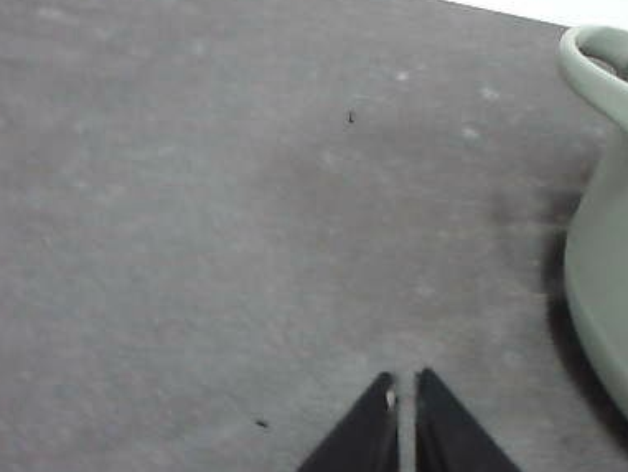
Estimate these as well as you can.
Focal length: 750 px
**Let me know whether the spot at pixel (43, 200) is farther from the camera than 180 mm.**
yes

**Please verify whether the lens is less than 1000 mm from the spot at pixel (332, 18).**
yes

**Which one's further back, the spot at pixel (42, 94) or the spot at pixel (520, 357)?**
The spot at pixel (42, 94), by depth.

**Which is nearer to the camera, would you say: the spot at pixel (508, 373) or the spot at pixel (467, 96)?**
The spot at pixel (508, 373), by the look of it.

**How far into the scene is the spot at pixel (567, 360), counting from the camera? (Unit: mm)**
Around 309 mm.

